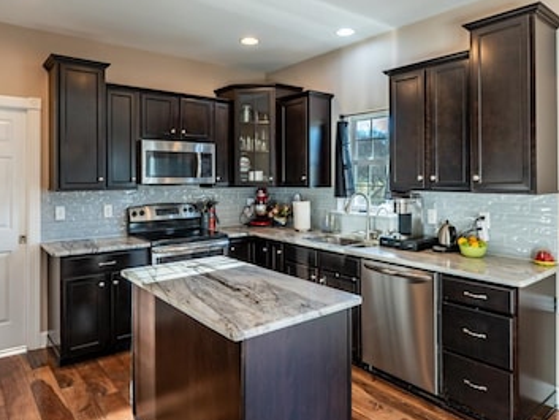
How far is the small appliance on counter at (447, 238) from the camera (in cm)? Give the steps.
Opposite edges: (446, 219), (446, 252)
Real size ≈ 25.5 cm
Size in pixels = 252 - 219 = 33 px
Focal length ≈ 420 px
Distance from the camera = focal length * real size / size in pixels = 420 * 25.5 / 33 = 324.5 cm
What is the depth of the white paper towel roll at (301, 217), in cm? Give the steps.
Opposite edges: (301, 200), (301, 232)
Real size ≈ 34.5 cm
Size in pixels = 232 - 200 = 32 px
Distance from the camera = focal length * real size / size in pixels = 420 * 34.5 / 32 = 452.8 cm
